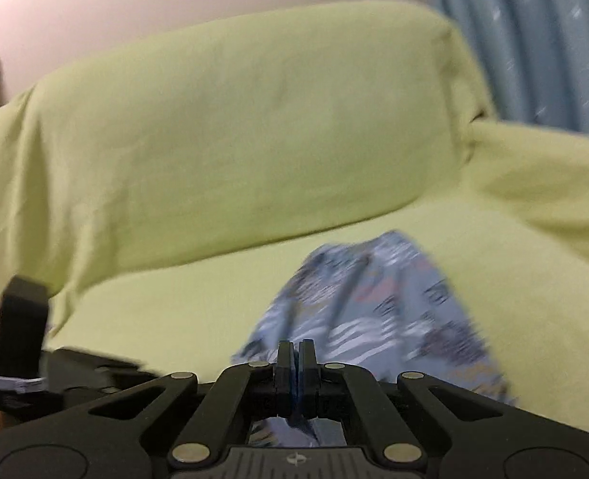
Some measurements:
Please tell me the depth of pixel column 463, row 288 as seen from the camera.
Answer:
Roughly 39.1 cm
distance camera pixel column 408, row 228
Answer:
Roughly 59.0 cm
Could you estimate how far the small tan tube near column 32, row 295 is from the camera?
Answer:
I don't see any small tan tube in this image.
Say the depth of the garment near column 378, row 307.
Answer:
Roughly 35.0 cm
